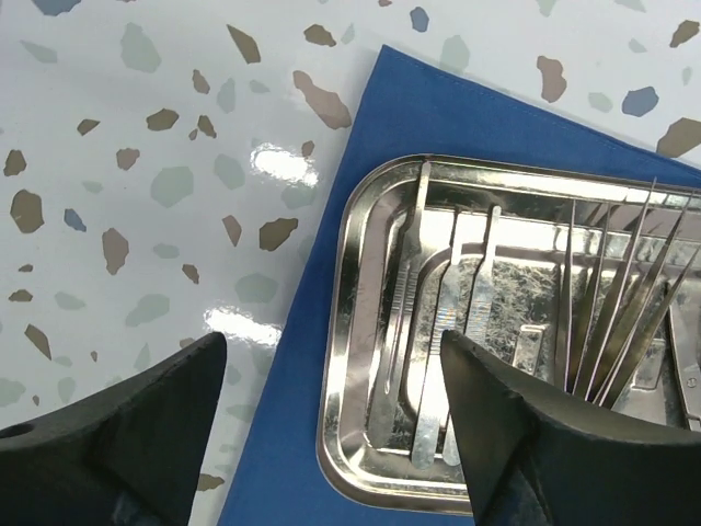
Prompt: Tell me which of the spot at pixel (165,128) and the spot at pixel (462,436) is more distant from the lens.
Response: The spot at pixel (165,128)

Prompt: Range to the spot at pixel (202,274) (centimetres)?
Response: 19.7 cm

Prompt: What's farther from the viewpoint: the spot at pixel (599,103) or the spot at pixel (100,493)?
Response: The spot at pixel (599,103)

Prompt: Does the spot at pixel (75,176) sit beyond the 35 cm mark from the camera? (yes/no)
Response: No

